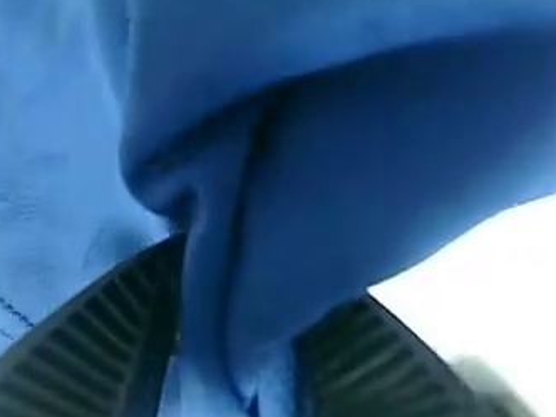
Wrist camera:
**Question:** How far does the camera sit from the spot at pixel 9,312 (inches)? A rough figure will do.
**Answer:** Depth: 8 in.

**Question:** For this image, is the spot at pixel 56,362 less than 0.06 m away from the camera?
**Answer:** no

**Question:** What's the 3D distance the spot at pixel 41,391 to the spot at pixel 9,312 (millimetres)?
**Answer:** Just about 118 mm.

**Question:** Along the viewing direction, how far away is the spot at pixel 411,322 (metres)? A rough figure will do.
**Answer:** Around 0.22 m.

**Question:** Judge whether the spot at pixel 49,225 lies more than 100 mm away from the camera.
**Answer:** yes

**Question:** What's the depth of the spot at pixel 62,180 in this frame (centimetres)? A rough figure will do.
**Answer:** 19 cm, roughly.

